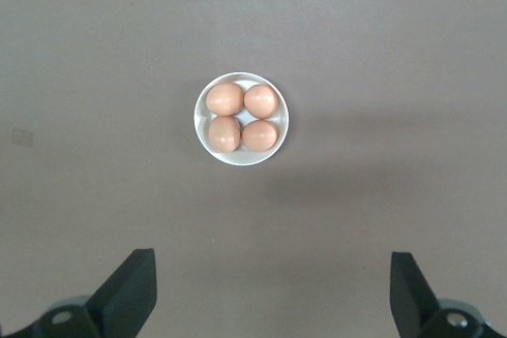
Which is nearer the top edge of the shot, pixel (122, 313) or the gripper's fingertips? The gripper's fingertips
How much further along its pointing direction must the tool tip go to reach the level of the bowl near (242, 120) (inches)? 14.8 in
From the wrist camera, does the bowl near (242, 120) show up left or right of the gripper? Left
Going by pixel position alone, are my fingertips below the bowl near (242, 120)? Yes
